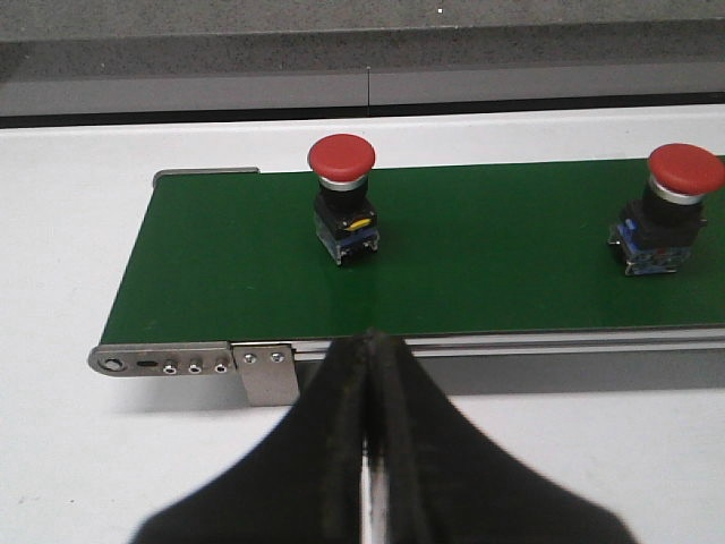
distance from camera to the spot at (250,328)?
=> Roughly 31.8 cm.
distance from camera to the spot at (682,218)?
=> Roughly 30.0 cm.
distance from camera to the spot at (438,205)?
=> Roughly 38.5 cm.
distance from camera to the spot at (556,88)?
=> Roughly 56.3 cm.
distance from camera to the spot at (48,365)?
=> Roughly 38.4 cm.
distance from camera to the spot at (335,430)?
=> Roughly 8.0 cm.
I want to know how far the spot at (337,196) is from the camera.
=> The camera is 31.4 cm from the spot at (337,196).
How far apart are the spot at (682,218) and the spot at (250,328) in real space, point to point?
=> approx 24.4 cm
